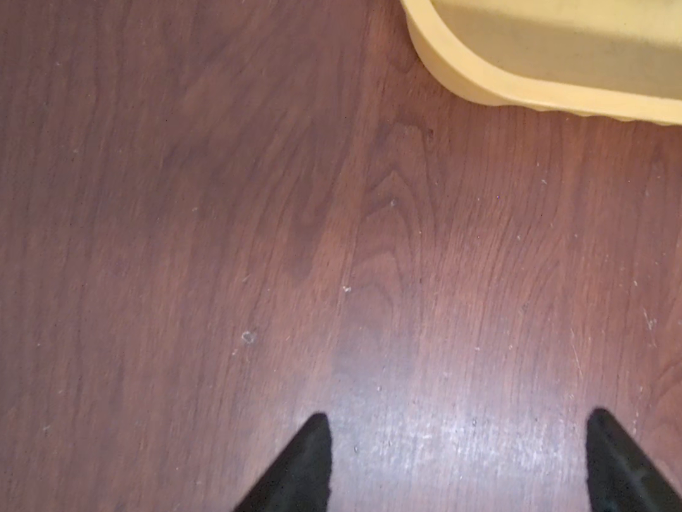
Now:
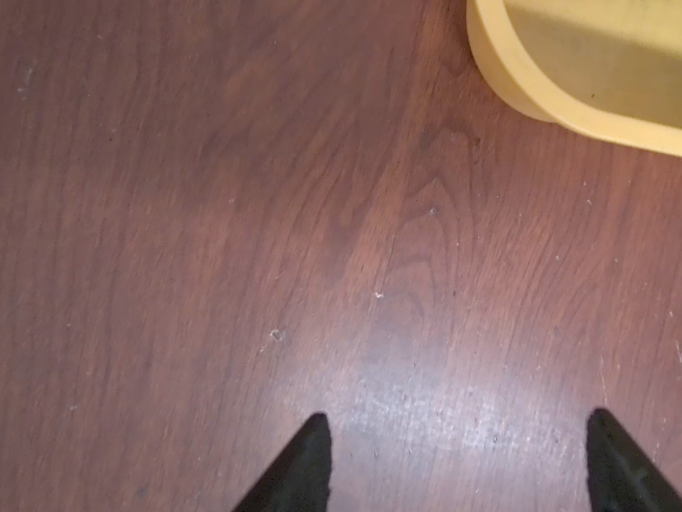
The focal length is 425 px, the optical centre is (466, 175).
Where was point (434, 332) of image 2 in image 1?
[404, 321]
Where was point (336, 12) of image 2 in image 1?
[285, 23]
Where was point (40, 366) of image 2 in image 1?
[11, 389]
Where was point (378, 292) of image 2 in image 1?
[346, 286]
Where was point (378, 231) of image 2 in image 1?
[340, 227]
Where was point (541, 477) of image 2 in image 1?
[524, 457]
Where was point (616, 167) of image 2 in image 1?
[567, 146]
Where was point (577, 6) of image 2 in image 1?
out of view
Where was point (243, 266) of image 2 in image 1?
[210, 272]
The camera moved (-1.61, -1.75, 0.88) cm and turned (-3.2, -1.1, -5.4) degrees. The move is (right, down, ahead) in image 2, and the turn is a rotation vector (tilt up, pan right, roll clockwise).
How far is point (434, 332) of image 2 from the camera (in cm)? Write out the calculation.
Same point in image 1: (404, 321)
Lens distortion: small, but non-square pixels can throw off triangulation
Depth ≈ 19.5 cm
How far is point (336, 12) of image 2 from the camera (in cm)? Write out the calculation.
Same point in image 1: (285, 23)
Lens distortion: small, but non-square pixels can throw off triangulation
Depth ≈ 18.2 cm
